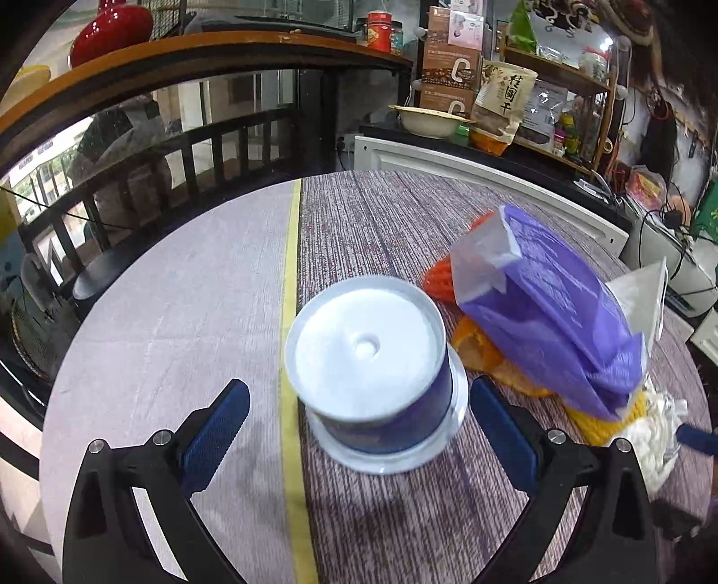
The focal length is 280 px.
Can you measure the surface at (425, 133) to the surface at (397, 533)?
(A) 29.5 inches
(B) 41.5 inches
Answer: (A) 29.5 inches
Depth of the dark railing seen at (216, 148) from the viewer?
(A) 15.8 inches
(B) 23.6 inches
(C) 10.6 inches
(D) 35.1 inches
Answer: (D) 35.1 inches
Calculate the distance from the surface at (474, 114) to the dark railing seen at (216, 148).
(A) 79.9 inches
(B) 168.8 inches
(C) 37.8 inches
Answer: (C) 37.8 inches
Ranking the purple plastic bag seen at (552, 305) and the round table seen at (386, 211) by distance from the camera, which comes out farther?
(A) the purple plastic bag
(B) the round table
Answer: (B) the round table
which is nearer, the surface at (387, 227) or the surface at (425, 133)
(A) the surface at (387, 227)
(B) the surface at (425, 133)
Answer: (A) the surface at (387, 227)
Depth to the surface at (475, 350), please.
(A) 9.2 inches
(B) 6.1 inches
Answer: (B) 6.1 inches
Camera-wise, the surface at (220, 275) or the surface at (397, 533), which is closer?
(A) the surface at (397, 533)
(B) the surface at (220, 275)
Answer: (A) the surface at (397, 533)
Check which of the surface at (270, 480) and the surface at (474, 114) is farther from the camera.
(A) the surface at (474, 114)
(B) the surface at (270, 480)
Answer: (A) the surface at (474, 114)
